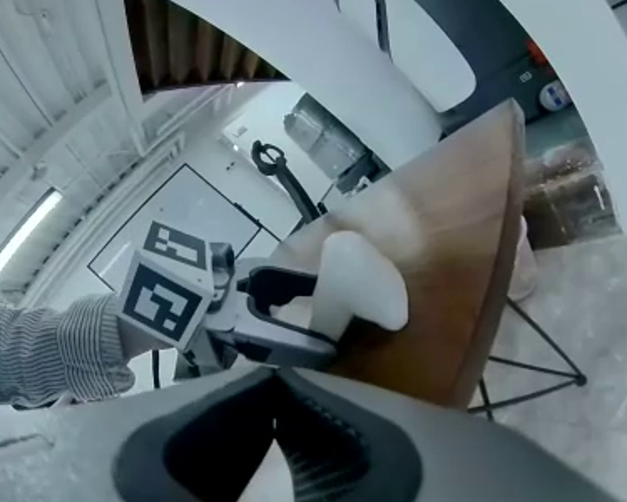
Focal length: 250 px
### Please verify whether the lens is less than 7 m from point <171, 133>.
yes

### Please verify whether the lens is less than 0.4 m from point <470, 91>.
no

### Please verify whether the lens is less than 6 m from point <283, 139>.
yes

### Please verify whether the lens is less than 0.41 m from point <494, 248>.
yes

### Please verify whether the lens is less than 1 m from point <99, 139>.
no

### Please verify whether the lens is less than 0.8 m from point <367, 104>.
no

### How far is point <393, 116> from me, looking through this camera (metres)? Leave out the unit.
1.22

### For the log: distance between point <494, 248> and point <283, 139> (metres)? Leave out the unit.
4.21

